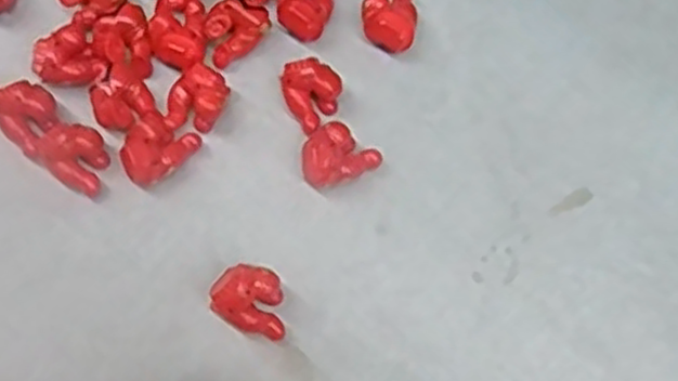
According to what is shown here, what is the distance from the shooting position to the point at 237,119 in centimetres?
26.3

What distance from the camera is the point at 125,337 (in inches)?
9.34

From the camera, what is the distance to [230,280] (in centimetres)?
23.3

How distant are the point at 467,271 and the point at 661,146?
0.077m

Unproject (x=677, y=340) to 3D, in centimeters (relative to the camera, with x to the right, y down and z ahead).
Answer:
(10.2, 4.5, 24.4)

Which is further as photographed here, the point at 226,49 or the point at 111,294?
the point at 226,49

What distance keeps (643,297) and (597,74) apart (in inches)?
2.93

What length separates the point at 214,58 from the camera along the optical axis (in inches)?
10.45

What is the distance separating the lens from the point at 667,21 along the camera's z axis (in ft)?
0.898

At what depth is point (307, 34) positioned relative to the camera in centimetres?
26.6

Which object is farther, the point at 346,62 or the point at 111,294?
the point at 346,62

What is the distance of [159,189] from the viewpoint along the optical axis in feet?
0.837

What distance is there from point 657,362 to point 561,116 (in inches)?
3.22

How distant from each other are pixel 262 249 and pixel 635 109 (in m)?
0.130

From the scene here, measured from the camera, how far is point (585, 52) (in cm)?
27.1

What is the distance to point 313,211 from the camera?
254mm

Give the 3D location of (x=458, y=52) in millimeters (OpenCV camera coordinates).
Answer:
(40, -46, 271)

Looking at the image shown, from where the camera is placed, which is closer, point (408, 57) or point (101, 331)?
point (101, 331)

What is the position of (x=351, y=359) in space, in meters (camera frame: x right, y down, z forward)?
(0.004, 0.050, 0.240)

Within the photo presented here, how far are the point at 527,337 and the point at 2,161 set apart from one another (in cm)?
17.1

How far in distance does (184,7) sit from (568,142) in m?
0.134
